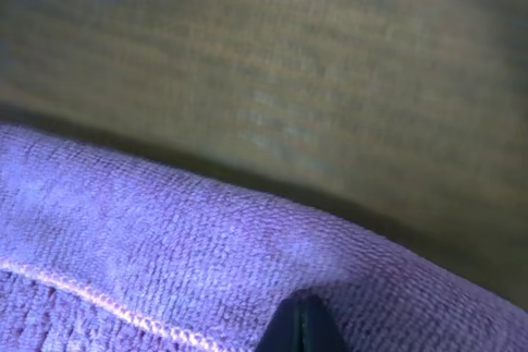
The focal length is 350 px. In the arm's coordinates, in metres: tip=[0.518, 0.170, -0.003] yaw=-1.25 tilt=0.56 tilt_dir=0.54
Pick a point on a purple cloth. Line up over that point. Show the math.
Purple cloth: pixel (130, 262)
Spot straight below the gripper: (298, 320)
Error right in the image ≈ -0.051 m
Error up in the image ≈ 0.016 m
Image right, in the arm's axes = (cos(yaw), sin(yaw)) = (cos(-1.25), sin(-1.25)) = (0.315, -0.949)
Image up, in the arm's axes = (-sin(yaw), cos(yaw)) = (0.949, 0.315)
Move = error right × image right + error up × image up = -0.051 × (0.315, -0.949) + 0.016 × (0.949, 0.315) = (-0.001, 0.053) m
Target = tip + move = (0.518, 0.170) + (-0.001, 0.053) = (0.517, 0.223) m
Length of the move = √((-0.001)² + 0.053²) = 0.053 m
Already lined up (within 0.02 m)? 0.053 ≥ 0.02, so no
